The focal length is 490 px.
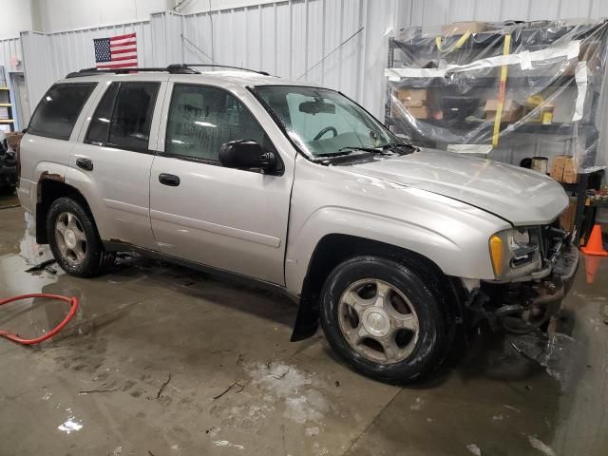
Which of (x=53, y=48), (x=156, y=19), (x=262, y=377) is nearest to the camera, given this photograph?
(x=262, y=377)

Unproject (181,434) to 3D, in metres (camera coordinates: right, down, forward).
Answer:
(-0.59, 0.99, 2.34)

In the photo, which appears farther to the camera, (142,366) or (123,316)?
(123,316)

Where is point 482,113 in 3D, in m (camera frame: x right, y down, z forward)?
(2.06, -1.32, 5.64)

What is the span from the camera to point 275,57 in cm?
785

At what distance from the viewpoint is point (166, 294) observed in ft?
13.3

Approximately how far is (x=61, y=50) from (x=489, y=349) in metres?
12.2

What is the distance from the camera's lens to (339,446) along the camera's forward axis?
2.27 metres

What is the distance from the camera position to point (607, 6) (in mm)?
5336

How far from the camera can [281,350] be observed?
316 centimetres

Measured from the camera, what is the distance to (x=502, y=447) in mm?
2266

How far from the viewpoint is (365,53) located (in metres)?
6.85

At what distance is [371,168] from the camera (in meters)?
2.87

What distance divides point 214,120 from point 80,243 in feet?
6.20

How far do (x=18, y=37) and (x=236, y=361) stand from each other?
13.5 meters

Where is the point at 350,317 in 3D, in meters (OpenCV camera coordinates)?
(0.27, 0.52, 2.85)

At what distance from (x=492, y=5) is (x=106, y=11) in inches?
322

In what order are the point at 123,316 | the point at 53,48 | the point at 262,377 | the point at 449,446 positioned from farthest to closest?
the point at 53,48
the point at 123,316
the point at 262,377
the point at 449,446

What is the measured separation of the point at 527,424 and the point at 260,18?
23.6 ft

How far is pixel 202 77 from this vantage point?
133 inches

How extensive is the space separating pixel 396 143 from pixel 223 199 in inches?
56.8

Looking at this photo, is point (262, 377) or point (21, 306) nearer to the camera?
point (262, 377)
